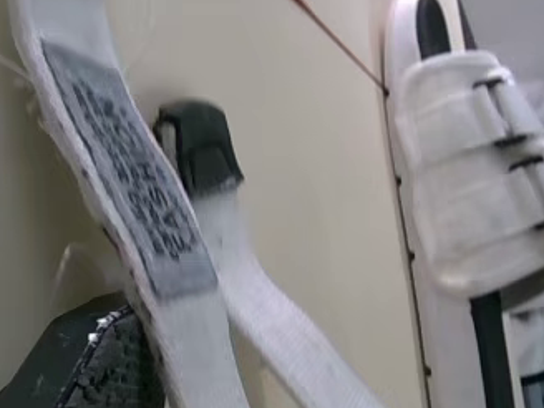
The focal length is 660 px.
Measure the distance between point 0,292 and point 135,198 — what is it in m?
0.022

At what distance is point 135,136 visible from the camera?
0.318 feet

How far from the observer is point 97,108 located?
9.5 cm

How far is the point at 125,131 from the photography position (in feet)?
0.316

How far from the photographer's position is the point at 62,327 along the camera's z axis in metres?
0.078

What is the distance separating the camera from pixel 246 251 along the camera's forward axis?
13.1 cm

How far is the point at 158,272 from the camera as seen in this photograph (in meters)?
0.087

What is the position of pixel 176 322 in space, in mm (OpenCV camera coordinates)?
(-12, 16, 87)

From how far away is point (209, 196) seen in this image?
0.412 feet

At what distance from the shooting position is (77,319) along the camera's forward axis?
0.258ft

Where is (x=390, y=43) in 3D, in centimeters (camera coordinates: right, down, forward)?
(5.2, -7.0, 28.8)

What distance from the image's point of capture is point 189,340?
0.290ft

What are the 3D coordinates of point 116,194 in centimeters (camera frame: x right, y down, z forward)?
(-2.0, -0.1, 8.8)
